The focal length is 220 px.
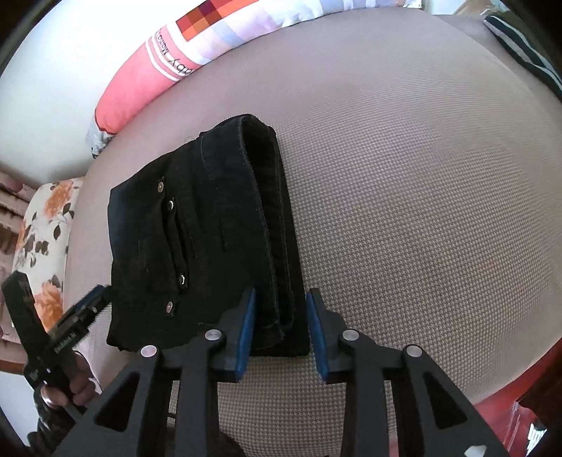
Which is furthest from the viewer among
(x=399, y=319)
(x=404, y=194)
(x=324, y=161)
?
(x=324, y=161)

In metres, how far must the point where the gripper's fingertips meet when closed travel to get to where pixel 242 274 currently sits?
0.028

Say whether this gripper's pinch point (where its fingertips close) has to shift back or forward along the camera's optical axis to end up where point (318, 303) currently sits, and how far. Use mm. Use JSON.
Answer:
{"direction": "back", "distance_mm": 27}

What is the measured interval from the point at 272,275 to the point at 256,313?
25 millimetres

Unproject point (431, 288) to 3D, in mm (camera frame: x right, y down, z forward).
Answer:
(100, 32, 115)

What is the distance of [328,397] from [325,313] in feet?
0.247

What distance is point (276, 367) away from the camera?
0.137 metres

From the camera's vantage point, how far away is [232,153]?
0.138 meters

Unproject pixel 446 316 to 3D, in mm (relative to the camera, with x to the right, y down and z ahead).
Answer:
(110, 51, 105)

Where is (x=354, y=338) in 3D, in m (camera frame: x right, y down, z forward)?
(0.030, 0.039, 0.075)

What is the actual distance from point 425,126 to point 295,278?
17.4cm

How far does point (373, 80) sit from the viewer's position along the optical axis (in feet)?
0.578

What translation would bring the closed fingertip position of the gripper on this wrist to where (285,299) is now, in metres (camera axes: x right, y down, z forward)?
(0.002, 0.001, 0.002)

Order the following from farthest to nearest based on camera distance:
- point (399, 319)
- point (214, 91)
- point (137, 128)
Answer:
1. point (137, 128)
2. point (214, 91)
3. point (399, 319)

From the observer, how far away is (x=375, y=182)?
15.0cm

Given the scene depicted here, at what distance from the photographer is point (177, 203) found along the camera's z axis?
6.44 inches

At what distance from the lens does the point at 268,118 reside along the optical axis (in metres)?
0.214

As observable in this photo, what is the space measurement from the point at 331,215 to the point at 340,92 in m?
0.146

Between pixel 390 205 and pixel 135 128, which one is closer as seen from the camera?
pixel 390 205

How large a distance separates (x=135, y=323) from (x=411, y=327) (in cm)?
25.9

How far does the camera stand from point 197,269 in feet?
0.502

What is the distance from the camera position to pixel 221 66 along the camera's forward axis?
12.38 inches

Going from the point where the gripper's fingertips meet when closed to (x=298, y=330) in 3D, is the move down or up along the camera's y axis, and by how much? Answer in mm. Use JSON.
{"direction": "down", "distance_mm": 23}

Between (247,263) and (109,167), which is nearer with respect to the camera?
(247,263)

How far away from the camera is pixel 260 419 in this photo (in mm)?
123

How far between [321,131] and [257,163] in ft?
0.238

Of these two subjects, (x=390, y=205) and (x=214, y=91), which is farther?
(x=214, y=91)
